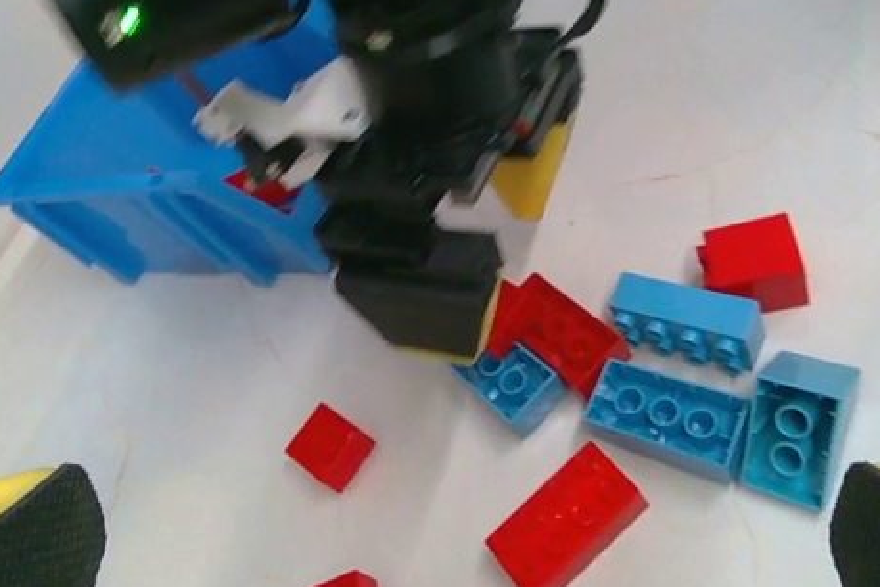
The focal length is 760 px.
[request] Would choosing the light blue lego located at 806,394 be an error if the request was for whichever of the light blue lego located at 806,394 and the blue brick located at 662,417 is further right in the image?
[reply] no
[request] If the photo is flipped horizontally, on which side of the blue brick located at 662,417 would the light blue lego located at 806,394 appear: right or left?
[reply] left
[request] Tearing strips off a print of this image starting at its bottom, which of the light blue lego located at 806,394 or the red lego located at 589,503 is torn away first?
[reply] the red lego
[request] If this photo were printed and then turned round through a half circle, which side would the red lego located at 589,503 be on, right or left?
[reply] left
